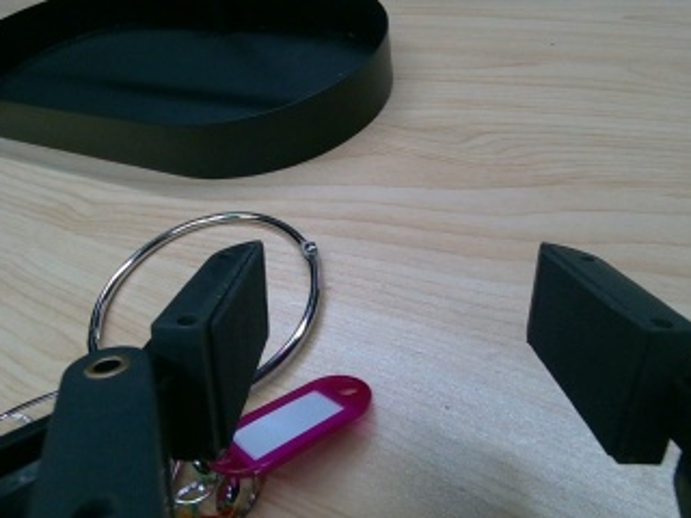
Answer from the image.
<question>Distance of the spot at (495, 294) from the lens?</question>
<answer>15.6 cm</answer>
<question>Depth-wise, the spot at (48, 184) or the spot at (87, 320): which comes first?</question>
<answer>the spot at (87, 320)</answer>
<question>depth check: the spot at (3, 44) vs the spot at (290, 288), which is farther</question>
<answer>the spot at (3, 44)</answer>
